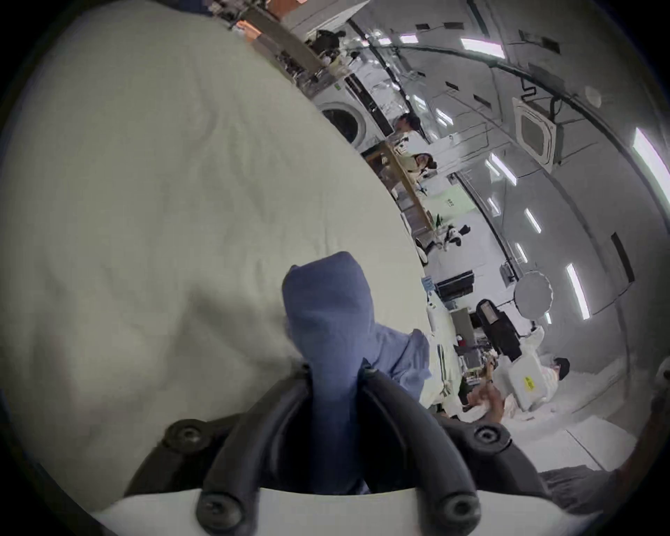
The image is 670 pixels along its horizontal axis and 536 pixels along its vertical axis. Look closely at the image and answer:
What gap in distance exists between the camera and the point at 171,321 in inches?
3.66

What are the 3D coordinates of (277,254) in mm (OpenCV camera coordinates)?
(-59, -15, 200)

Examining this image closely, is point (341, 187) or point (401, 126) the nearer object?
point (341, 187)

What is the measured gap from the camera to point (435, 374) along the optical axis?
604 mm

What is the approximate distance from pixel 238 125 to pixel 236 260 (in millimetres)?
208

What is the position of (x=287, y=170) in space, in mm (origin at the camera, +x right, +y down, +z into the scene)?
(-73, -149, 275)

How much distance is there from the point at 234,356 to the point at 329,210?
28.3 cm

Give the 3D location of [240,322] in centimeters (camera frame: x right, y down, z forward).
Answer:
(-7.2, 4.1, 13.6)

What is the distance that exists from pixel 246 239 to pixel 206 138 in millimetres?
131

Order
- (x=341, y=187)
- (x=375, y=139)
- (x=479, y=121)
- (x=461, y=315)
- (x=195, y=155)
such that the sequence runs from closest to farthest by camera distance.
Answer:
(x=195, y=155) → (x=341, y=187) → (x=375, y=139) → (x=461, y=315) → (x=479, y=121)

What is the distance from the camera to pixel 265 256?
184 millimetres

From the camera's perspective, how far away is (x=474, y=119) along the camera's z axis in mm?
4612

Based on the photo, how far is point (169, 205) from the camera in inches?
4.42

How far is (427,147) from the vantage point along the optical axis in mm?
5698

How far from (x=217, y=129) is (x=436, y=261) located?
5411 mm

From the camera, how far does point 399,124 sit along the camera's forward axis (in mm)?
1862

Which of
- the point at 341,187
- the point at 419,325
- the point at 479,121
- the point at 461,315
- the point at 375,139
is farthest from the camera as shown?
the point at 479,121

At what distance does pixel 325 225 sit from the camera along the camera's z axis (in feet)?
1.02

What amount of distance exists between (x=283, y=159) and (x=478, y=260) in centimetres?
543.6

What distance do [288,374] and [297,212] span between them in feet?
0.65

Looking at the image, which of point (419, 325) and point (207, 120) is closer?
point (207, 120)

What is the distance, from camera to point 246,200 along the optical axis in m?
0.19

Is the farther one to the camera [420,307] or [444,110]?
[444,110]
